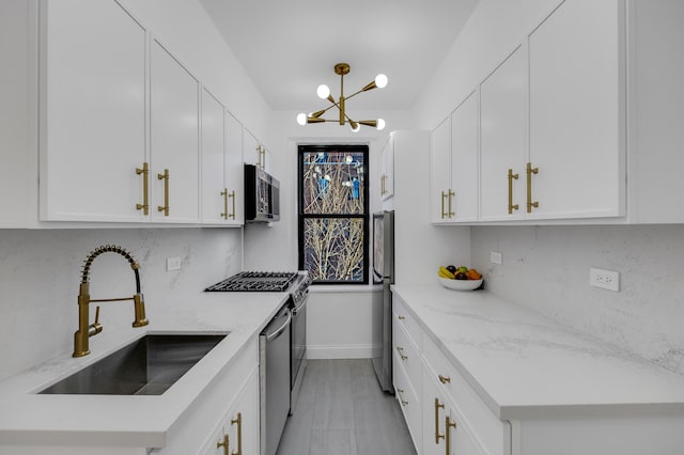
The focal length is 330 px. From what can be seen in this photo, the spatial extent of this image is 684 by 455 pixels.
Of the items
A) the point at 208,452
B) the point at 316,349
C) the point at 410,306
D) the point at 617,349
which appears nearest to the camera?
the point at 208,452

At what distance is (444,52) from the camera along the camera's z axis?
102 inches

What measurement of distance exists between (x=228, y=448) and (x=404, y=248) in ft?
6.22

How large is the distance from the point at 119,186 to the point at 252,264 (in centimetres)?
257

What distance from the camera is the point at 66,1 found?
0.92 metres

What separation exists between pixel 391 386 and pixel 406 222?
1388 mm

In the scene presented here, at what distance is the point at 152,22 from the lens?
1401 mm

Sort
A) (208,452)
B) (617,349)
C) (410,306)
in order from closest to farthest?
(208,452)
(617,349)
(410,306)

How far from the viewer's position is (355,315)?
3.69 meters

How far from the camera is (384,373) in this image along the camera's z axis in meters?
2.84

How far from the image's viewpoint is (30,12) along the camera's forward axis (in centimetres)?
85

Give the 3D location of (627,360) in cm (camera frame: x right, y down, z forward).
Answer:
(102, 48, 119)

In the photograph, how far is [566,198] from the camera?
114 cm

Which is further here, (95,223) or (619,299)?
(619,299)

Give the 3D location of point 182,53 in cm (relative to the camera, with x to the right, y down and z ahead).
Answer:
(-82, -89, 169)

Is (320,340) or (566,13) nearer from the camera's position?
(566,13)

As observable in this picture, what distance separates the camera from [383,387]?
2832 millimetres

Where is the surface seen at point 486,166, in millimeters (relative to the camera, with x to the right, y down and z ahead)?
(767, -325, 1758)

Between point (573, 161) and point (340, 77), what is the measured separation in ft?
7.59

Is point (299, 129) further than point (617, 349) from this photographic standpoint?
Yes

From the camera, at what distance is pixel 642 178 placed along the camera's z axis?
3.01ft

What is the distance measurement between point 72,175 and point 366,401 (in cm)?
255

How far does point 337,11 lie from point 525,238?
1.81 metres
